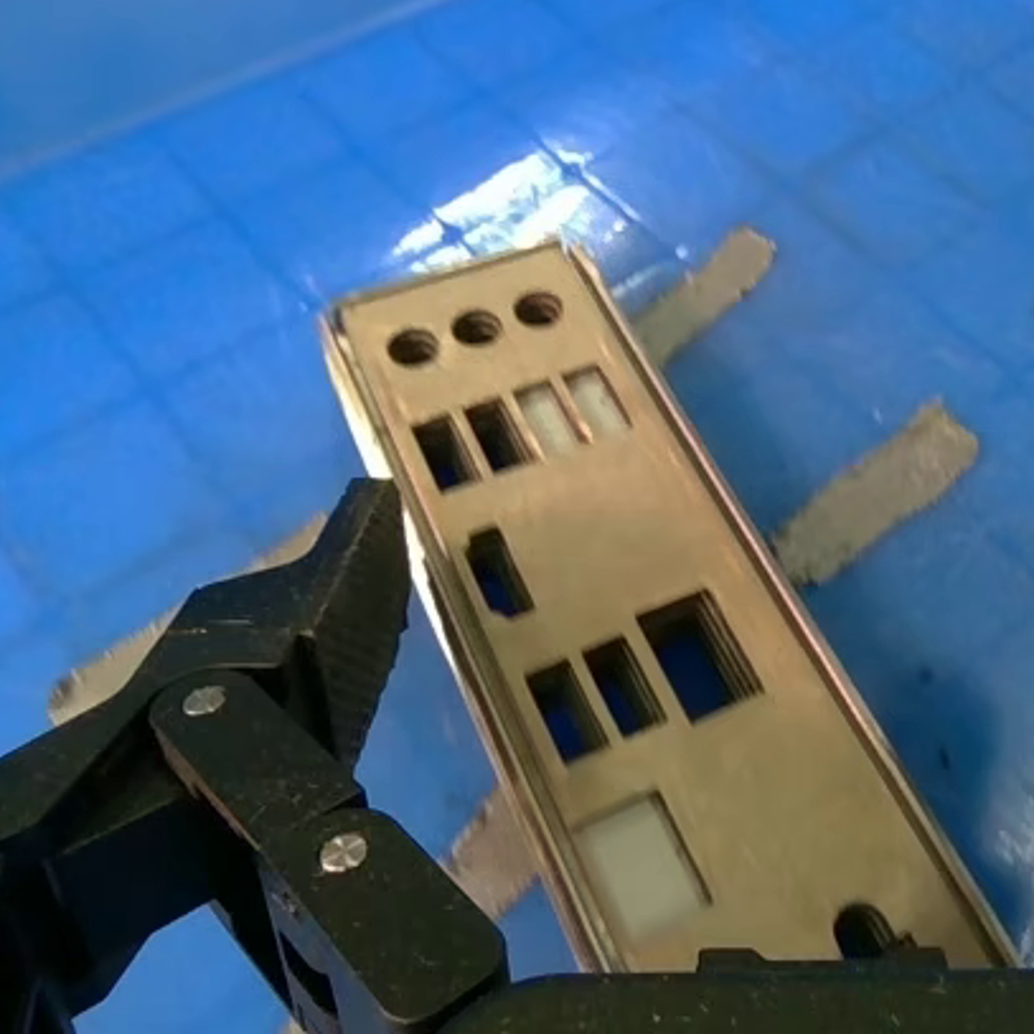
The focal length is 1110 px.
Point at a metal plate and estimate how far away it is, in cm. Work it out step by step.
Pixel: (768, 778)
Opposite edges: (490, 745), (776, 570)
Apparent size = √((776 - 490)² + (745 - 570)²) = 335 px
True size ≈ 5.0 cm
Distance = focal length · true size / apparent size = 1110 · 5.0 / 335 = 16.6 cm
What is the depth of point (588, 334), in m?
0.195
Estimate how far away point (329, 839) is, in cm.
8.7
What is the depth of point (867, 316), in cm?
22.6
